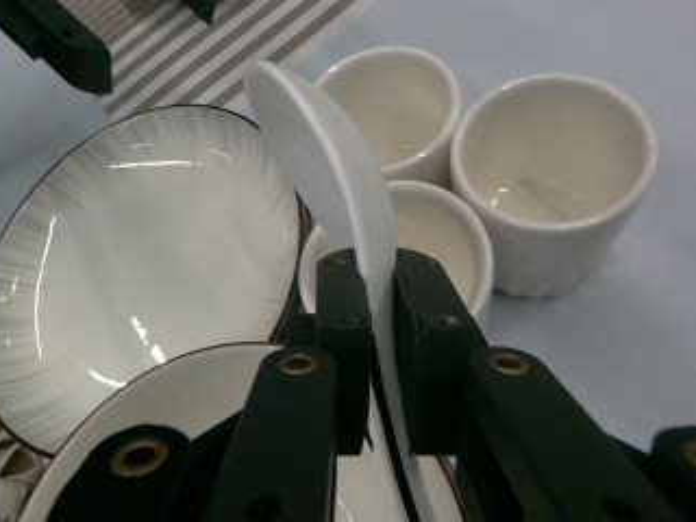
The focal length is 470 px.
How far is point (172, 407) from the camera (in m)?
0.137
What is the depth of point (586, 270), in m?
0.186
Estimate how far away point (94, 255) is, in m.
0.271
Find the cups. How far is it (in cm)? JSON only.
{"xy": [551, 164], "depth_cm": 19.9}
